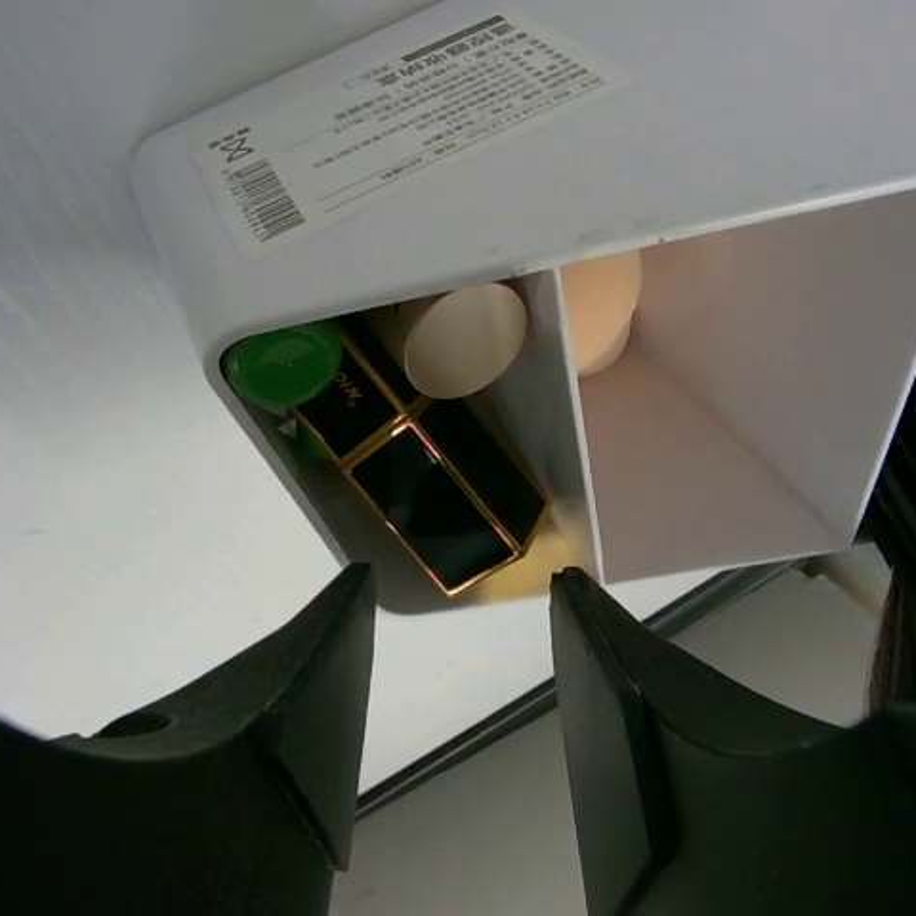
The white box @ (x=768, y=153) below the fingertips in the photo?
nope
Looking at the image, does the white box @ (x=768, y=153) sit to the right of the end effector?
yep
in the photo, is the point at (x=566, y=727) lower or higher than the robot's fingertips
lower
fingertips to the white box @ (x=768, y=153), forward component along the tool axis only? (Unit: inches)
0.6 inches
